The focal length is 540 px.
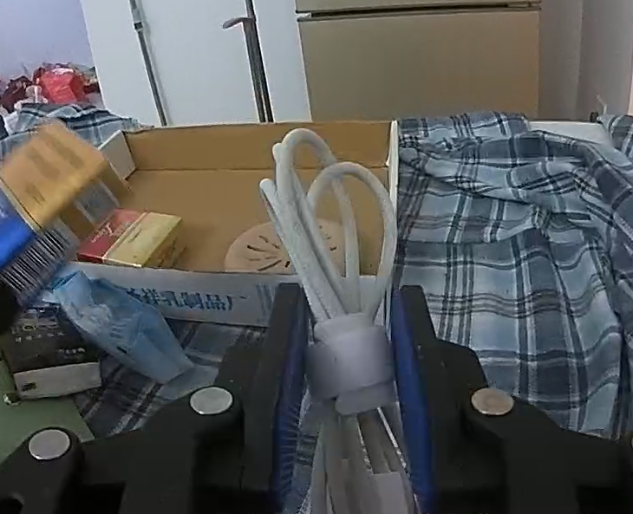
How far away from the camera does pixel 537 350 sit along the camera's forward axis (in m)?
0.255

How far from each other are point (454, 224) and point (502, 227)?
0.033 meters

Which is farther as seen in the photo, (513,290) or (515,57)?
(515,57)

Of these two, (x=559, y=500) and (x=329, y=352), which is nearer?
(x=559, y=500)

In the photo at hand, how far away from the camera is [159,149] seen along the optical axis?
1.464 feet

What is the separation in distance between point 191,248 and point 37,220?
20.7cm

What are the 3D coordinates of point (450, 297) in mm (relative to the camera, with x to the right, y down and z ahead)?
(76, 25, 299)

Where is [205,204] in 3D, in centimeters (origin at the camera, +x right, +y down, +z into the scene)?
(-8.6, -4.0, 40.7)

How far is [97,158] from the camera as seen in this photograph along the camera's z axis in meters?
0.163

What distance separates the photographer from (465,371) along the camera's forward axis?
9.3 centimetres

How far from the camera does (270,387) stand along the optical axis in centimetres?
9.0

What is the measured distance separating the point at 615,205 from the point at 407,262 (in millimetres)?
133

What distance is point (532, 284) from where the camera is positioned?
287 millimetres

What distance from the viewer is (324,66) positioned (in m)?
1.124

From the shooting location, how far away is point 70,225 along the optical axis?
6.44 inches

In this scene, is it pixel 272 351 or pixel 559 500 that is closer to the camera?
pixel 559 500

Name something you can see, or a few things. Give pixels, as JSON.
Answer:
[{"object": "coiled white cable", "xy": [343, 261]}]

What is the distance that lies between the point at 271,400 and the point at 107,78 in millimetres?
2019
